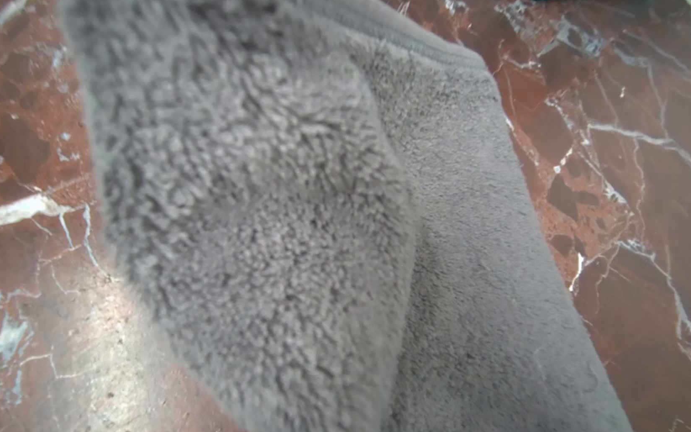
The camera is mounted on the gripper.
what is distance of the spot at pixel column 13, row 19 to the camera
(A) 23.2cm
(B) 15.7cm
Answer:
B
Can you see whether the spot at pixel column 472, row 272 or the spot at pixel column 616, row 261 is farther from the camera?
(A) the spot at pixel column 616, row 261
(B) the spot at pixel column 472, row 272
Answer:
A
I need to know which of the spot at pixel column 650, row 323 and the spot at pixel column 655, row 198 is farther from the camera.
(A) the spot at pixel column 655, row 198
(B) the spot at pixel column 650, row 323
Answer:
A
What is the distance between the spot at pixel column 472, row 272 and the spot at pixel column 72, row 391, measured point to point?
(A) 41.0cm
(B) 20.2cm
(C) 83.1cm
(D) 168.4cm
Answer:
B
